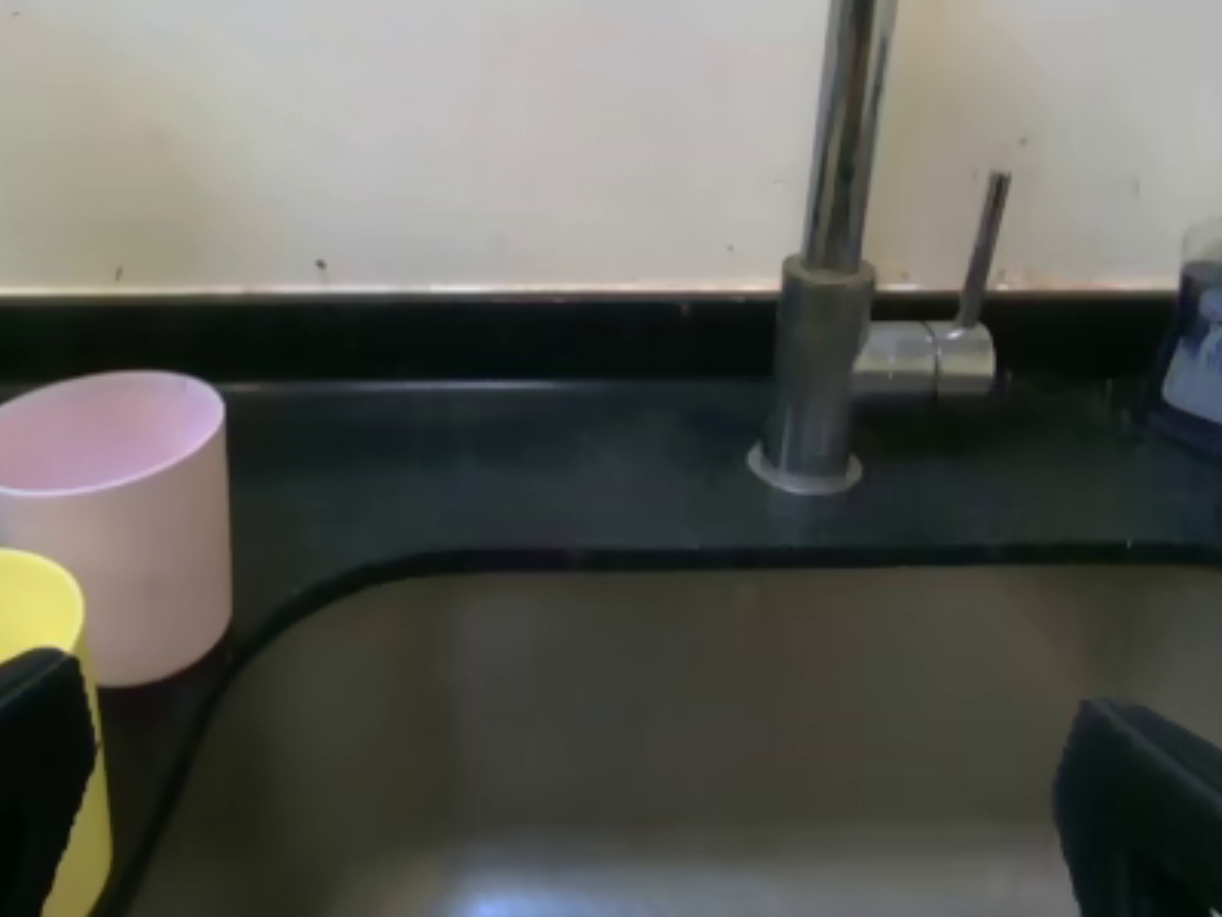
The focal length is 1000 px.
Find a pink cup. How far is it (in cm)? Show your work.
Position in the image: (93, 460)
Edge pixels: (66, 384), (201, 655)
Size in the image = sqrt((201 - 66)^2 + (655 - 384)^2) = 303 px
Physical size: about 9.8 cm
Distance = focal length * physical size / size in the image = 1000 * 9.8 / 303 = 32.3 cm
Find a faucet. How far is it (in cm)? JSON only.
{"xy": [844, 356], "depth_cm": 40.2}
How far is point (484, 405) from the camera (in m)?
0.493
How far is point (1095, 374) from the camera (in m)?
0.522
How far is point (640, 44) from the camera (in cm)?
45.4
